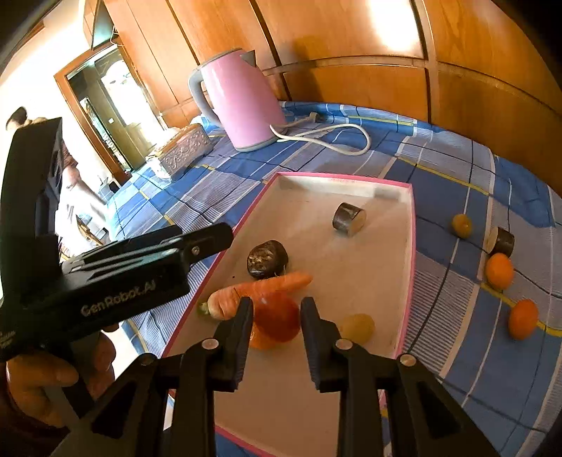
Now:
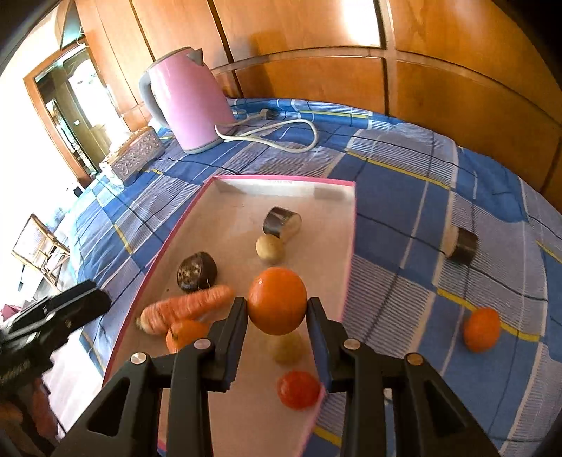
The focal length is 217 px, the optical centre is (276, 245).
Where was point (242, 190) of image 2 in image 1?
[307, 186]
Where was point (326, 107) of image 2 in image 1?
[373, 113]
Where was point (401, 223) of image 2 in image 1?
[449, 224]
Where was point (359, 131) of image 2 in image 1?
[407, 138]
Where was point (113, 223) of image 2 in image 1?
[163, 214]
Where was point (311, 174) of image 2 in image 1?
[369, 175]
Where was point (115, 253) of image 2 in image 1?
hidden
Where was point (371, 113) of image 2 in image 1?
[415, 121]
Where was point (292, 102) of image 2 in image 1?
[341, 107]
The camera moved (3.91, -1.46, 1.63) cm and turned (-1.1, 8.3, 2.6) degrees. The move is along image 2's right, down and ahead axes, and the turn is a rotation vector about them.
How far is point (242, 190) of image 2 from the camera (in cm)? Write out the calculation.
In image 1: (307, 186)
Lens distortion: small
Corrected for the turn = (307, 186) rotated by (1.1, -8.3, -2.6) degrees = (273, 181)
Parallax in x = 273 - 242 = 31 px
Pixels from centre = 273 - 276 = -3 px
Depth = (focal length * move right - pixels from centre * move ahead) / parallax = (217 * 3.91 - (-3) * 1.63) / 31 = (848.47 - (-4.89)) / 31 = 853.36 / 31 = 27.5 cm
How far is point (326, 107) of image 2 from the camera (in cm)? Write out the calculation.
In image 1: (373, 113)
Lens distortion: too large to triangulate
Depth ≈ 37.9 cm
